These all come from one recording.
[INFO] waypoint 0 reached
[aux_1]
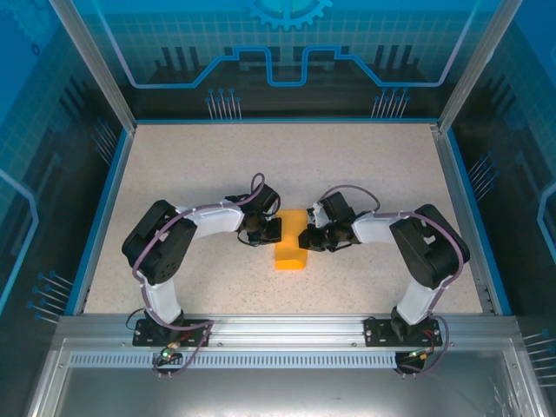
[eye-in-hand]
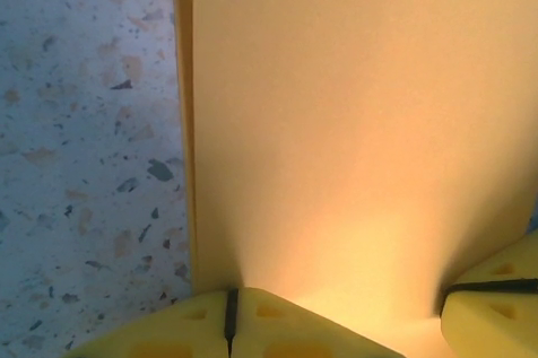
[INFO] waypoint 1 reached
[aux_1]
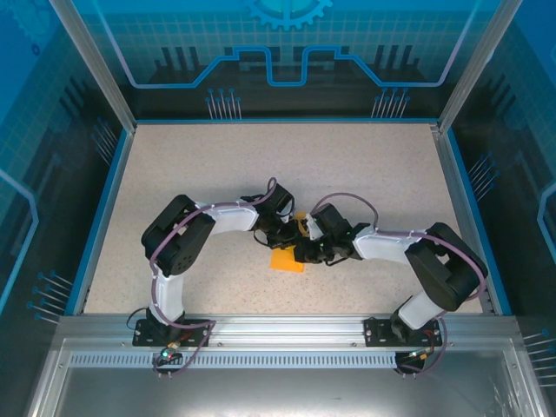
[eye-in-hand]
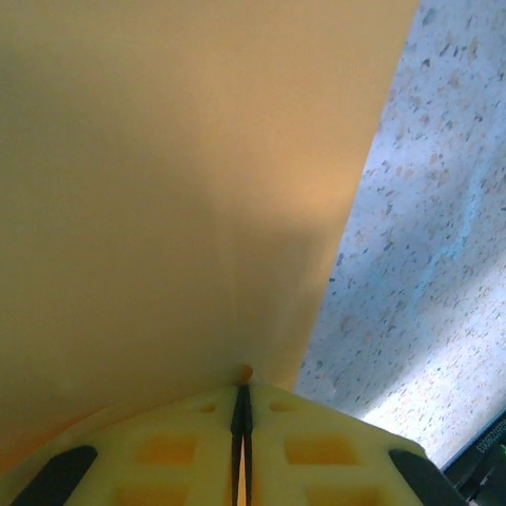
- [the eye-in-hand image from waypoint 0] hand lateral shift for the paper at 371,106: right: 1 inch
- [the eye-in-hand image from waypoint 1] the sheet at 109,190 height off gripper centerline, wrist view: up: 2 inches
